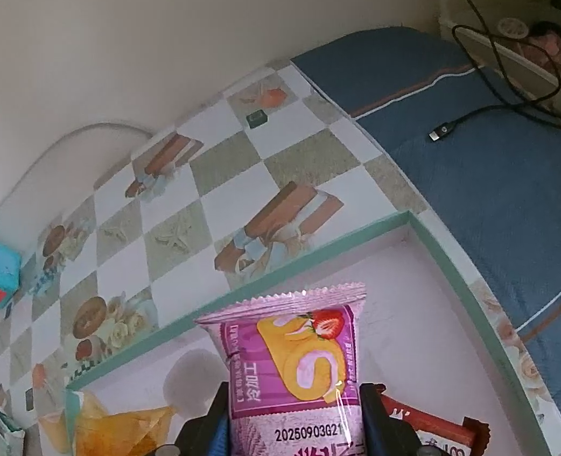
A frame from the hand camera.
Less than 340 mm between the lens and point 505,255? yes
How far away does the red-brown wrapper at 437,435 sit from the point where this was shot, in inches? I'd estimate 4.7 in.
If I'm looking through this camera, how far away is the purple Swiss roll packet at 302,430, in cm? It's roughly 8.0 cm from the lens.
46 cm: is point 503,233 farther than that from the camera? no
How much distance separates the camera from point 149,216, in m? 0.316 m, roughly.
